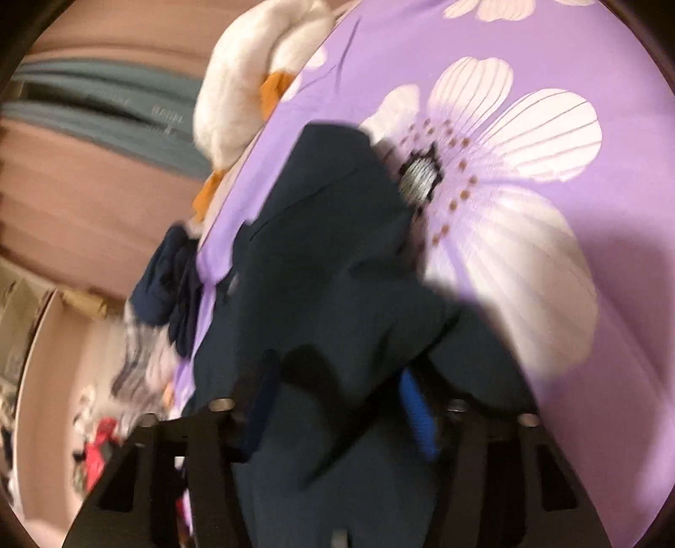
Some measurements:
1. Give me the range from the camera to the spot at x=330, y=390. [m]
0.109 m.
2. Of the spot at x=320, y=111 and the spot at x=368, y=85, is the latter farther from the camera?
No.
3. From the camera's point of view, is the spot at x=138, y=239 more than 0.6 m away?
Yes.
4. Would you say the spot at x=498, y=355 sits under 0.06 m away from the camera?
No.
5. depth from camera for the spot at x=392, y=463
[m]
0.090 m.
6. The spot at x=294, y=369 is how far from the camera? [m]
0.120 m.
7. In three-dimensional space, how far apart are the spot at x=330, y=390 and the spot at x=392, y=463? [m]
0.044 m.
